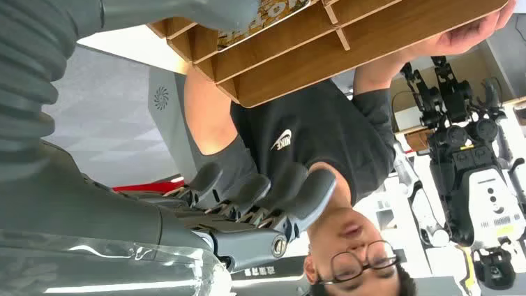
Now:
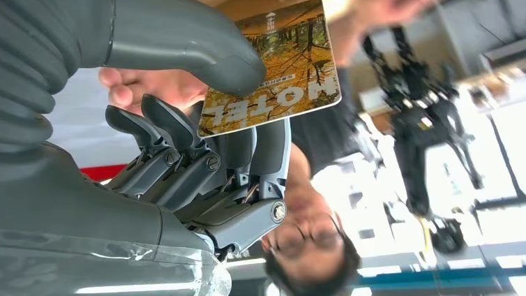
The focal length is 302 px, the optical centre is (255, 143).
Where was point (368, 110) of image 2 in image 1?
[402, 130]
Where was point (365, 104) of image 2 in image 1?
[399, 124]
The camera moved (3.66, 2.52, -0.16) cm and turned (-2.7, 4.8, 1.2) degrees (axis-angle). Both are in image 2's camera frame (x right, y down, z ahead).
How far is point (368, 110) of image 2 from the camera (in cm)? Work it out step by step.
In image 1: (402, 130)
Lens distortion: small
Corrected for the turn = (402, 130) rotated by (2.7, -4.8, -1.2) degrees = (372, 114)
Disparity in x = 372 - 368 = 4 px, too small to triangulate
Estimated depth ≈ 232.5 cm
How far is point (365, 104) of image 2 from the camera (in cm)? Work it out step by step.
In image 1: (399, 124)
Lens distortion: small
Corrected for the turn = (399, 124) rotated by (2.7, -4.8, -1.2) degrees = (369, 108)
Disparity in x = 369 - 365 = 4 px, too small to triangulate
Estimated depth ≈ 233.5 cm
